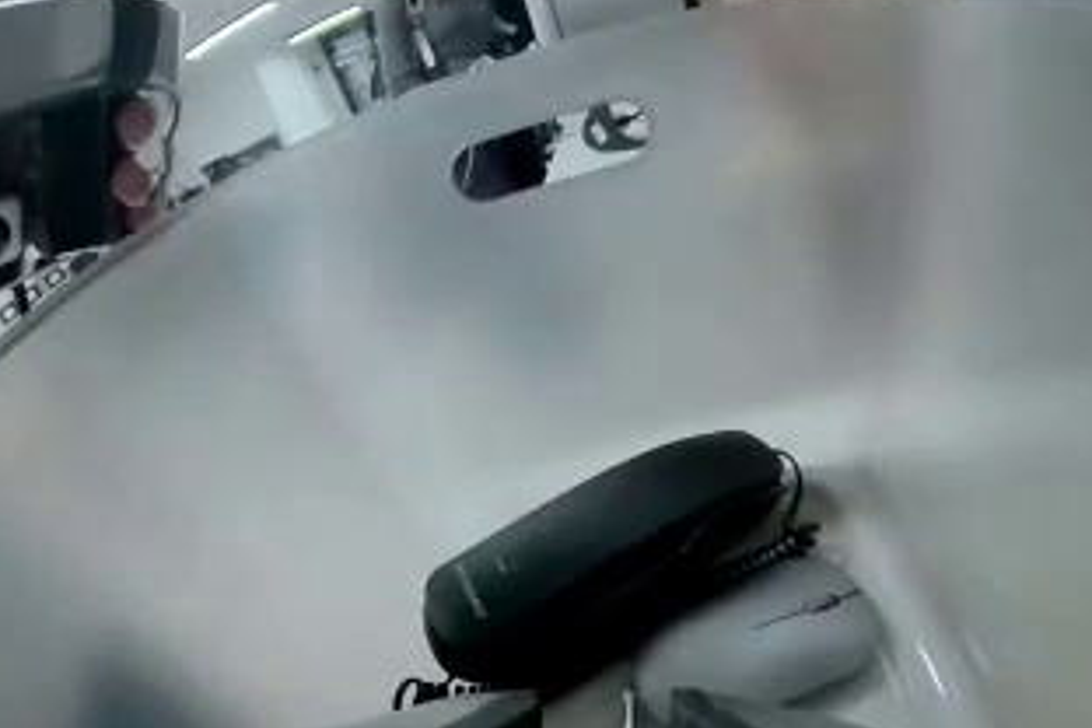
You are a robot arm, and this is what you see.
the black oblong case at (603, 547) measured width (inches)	3.0
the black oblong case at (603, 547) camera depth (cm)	22.5
